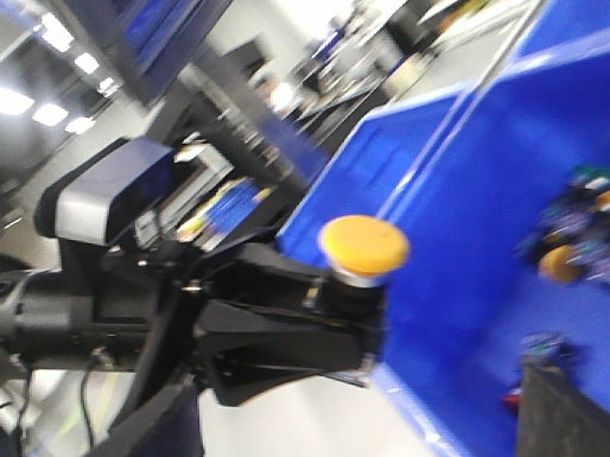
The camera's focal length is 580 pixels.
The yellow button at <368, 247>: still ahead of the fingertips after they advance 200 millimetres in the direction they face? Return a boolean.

False

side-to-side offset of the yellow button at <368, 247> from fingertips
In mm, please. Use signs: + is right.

+5

